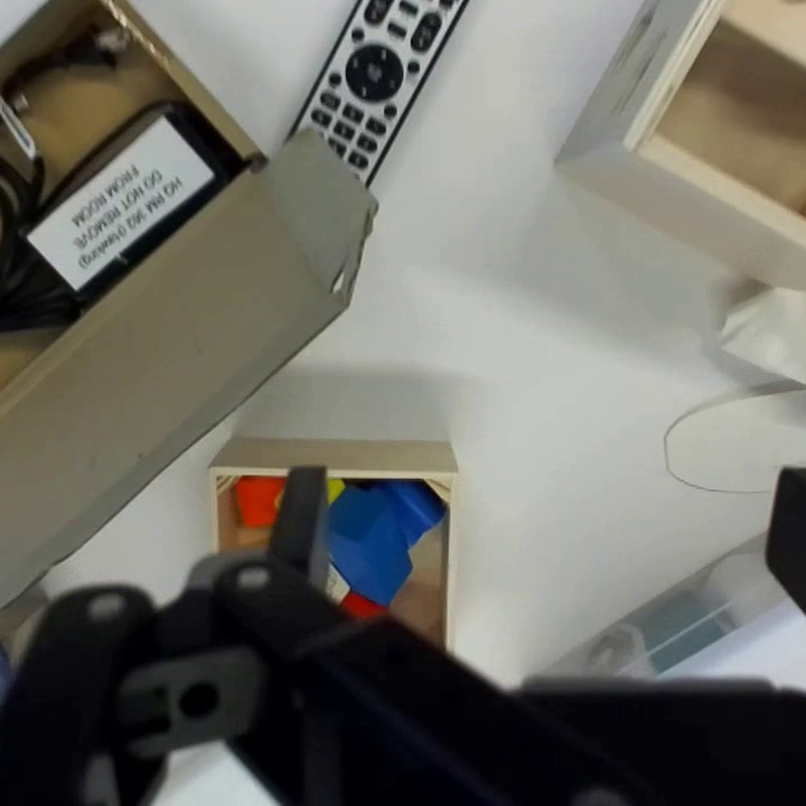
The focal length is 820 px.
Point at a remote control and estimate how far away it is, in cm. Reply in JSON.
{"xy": [374, 73], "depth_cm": 43.2}
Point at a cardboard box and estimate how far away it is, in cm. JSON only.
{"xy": [118, 415], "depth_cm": 34.3}
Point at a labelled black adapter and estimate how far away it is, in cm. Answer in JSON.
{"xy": [120, 200], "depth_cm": 41.9}
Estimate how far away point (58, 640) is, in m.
0.10
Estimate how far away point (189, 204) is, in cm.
42.3
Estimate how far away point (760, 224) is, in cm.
33.4
